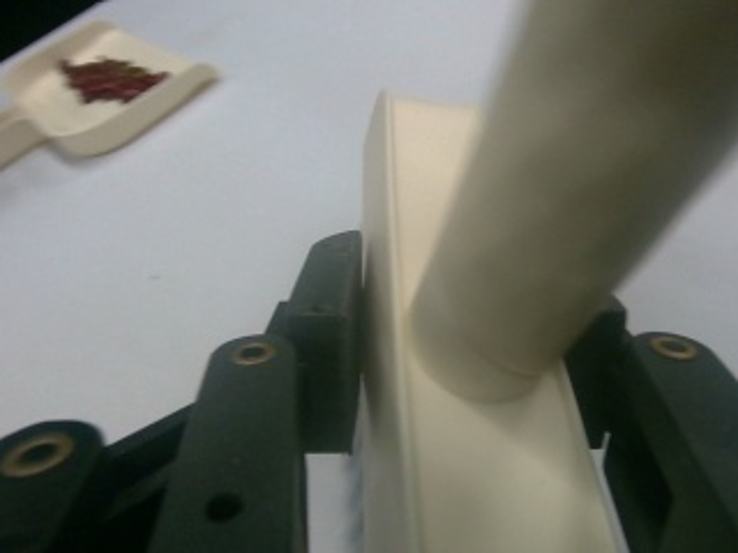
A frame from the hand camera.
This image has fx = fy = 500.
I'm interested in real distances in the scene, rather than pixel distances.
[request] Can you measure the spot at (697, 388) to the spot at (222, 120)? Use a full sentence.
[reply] Measured in 3D, the distance from the spot at (697, 388) to the spot at (222, 120) is 288mm.
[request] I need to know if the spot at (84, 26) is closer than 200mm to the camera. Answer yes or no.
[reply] No
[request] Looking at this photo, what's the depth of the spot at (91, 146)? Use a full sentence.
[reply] In this image, the depth of the spot at (91, 146) is roughly 299mm.
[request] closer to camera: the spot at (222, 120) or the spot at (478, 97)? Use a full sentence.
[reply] The nearer to the camera, of the spot at (222, 120) and the spot at (478, 97), is the spot at (478, 97).
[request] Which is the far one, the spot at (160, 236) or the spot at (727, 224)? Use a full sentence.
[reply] Of the spot at (160, 236) and the spot at (727, 224), the more distant from the viewpoint is the spot at (160, 236).
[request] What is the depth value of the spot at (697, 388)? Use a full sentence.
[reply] The distance from the camera to the spot at (697, 388) is 63mm.
